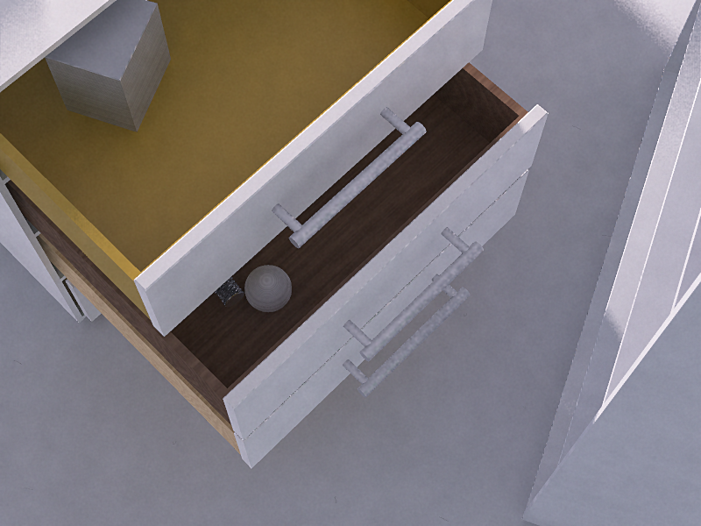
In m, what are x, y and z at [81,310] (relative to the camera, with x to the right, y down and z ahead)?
(-0.280, 0.050, 1.288)

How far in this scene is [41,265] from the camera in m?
1.156

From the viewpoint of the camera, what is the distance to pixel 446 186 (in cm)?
101.4

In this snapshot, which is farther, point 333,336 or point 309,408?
point 309,408

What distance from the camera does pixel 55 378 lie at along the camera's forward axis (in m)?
1.267

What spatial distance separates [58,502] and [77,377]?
12.9cm

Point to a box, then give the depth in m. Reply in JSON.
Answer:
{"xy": [113, 64], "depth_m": 0.925}

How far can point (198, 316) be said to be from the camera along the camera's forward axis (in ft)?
3.458

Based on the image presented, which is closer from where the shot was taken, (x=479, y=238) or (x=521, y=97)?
(x=479, y=238)

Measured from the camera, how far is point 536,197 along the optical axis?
134.7cm

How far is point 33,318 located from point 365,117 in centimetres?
52.4

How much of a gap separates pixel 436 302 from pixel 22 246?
0.426 m

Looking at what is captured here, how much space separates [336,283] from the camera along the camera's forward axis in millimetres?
1066

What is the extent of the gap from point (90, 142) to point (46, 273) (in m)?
0.222

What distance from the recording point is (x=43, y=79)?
3.329 feet

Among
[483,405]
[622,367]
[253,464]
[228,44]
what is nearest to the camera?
[622,367]

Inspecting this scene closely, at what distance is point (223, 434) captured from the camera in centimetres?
110.9

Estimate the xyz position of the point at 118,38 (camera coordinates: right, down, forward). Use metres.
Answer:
(-0.175, -0.170, 0.934)
